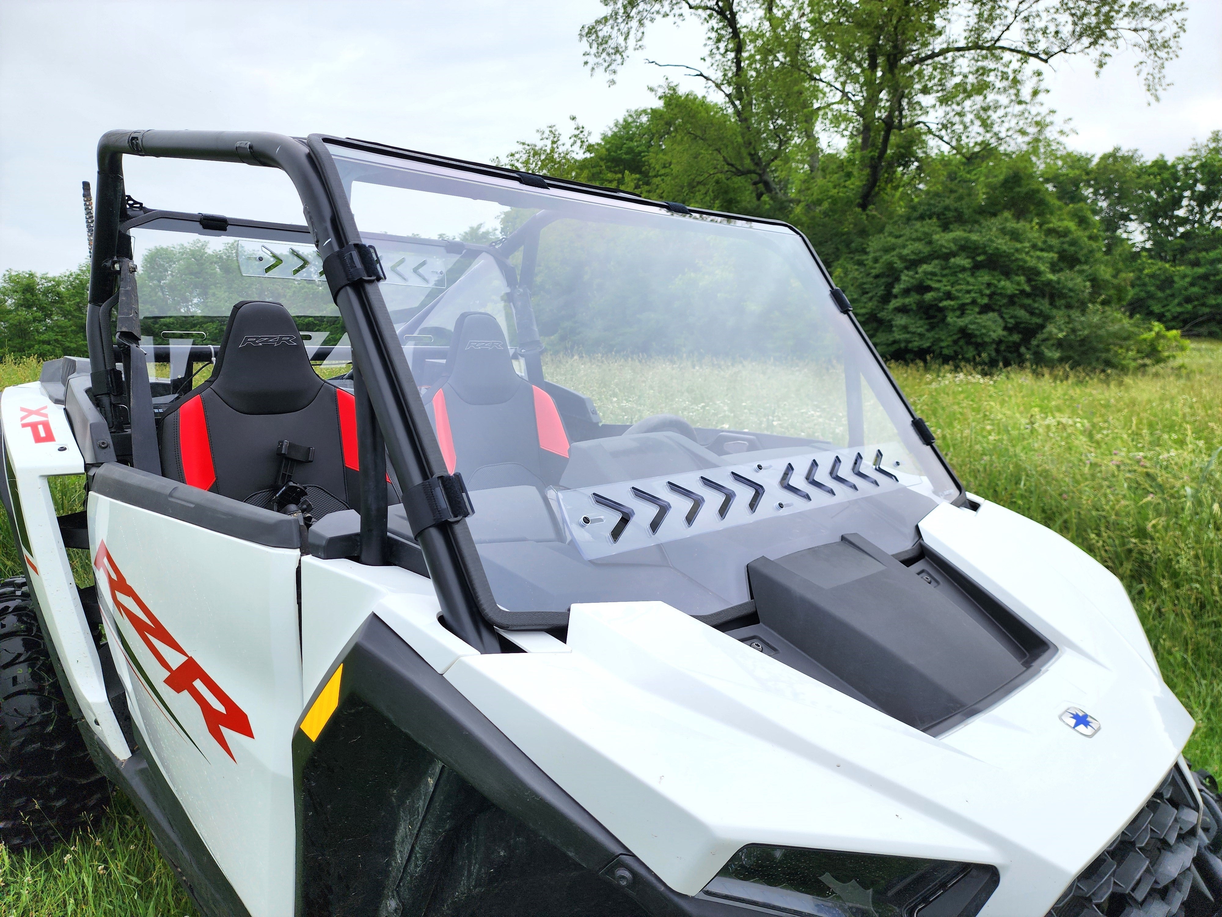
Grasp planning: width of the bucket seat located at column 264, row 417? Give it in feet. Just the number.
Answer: 1.6
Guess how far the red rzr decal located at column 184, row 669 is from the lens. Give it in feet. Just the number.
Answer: 5.3
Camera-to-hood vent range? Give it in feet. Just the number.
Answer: 4.5
